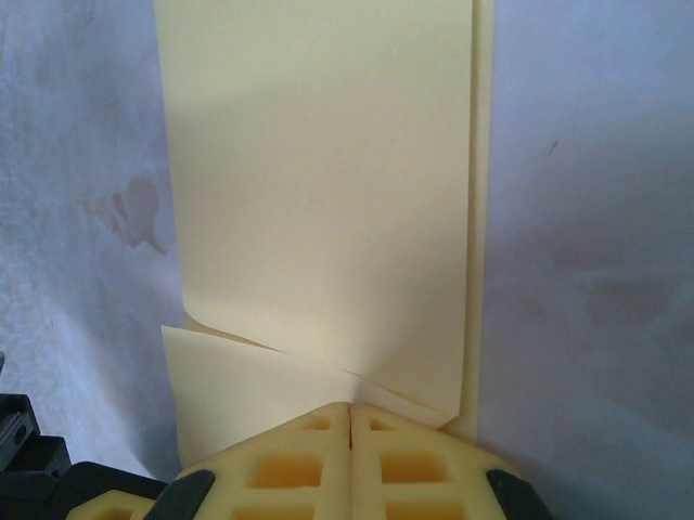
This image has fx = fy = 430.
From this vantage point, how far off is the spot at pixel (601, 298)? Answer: 6.0cm
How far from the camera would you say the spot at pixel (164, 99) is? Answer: 13.2cm
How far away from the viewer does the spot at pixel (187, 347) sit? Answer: 14.4cm
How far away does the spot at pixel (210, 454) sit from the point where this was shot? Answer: 14.4cm
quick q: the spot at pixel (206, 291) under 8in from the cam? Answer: yes
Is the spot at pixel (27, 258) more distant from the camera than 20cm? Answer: yes
